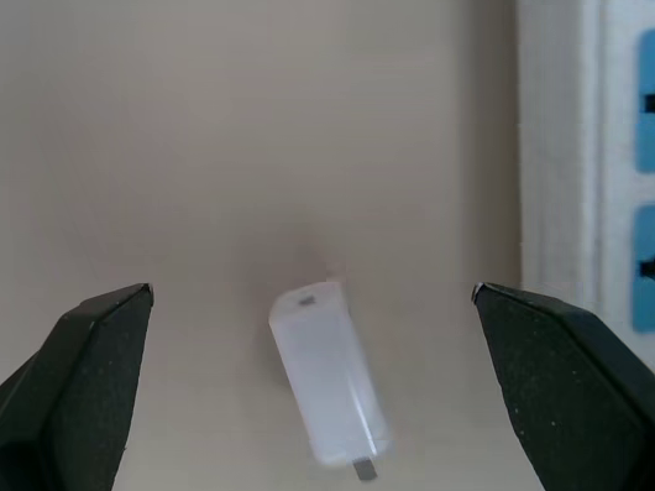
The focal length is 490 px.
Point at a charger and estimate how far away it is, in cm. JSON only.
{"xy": [328, 372], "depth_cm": 13.4}
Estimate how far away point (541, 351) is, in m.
0.08
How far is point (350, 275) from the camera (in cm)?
15.9
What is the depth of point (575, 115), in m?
0.11
